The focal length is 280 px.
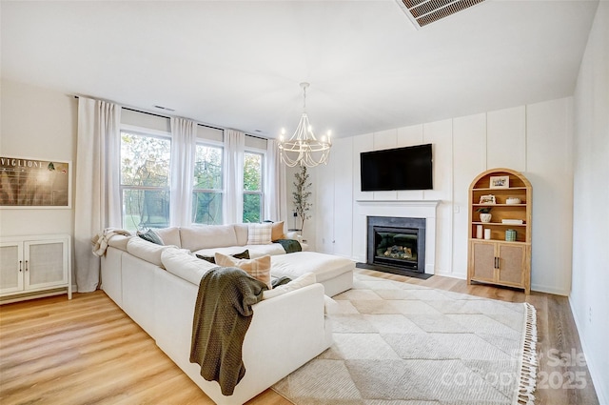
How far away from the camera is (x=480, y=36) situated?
2.39m

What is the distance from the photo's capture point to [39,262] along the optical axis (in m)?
3.44

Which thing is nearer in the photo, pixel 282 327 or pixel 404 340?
pixel 282 327

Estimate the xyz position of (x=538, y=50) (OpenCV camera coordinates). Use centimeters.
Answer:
(215, -139, 262)

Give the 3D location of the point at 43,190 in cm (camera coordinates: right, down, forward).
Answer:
(-339, -16, 369)

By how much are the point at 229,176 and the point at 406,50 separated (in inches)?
151

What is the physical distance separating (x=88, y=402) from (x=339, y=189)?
5359 millimetres

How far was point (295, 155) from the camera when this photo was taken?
23.0 ft

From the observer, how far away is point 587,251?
256cm

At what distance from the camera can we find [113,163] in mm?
4176

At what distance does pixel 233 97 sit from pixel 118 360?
3175 millimetres

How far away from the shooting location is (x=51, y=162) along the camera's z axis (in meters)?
3.75

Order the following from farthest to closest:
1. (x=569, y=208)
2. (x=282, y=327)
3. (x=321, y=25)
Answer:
(x=569, y=208) > (x=321, y=25) > (x=282, y=327)

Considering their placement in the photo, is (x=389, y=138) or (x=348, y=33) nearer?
(x=348, y=33)

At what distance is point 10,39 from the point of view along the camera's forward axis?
2.54 meters

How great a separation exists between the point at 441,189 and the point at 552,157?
1.52 meters

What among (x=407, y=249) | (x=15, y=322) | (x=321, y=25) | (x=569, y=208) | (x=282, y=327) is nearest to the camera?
(x=282, y=327)

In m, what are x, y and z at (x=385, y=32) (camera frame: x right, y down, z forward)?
(0.67, -1.40, 2.36)

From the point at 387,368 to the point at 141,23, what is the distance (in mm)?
3314

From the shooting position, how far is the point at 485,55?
271 centimetres

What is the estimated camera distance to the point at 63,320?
9.80ft

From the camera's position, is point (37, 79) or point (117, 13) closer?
point (117, 13)

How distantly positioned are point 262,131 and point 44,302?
13.7 ft
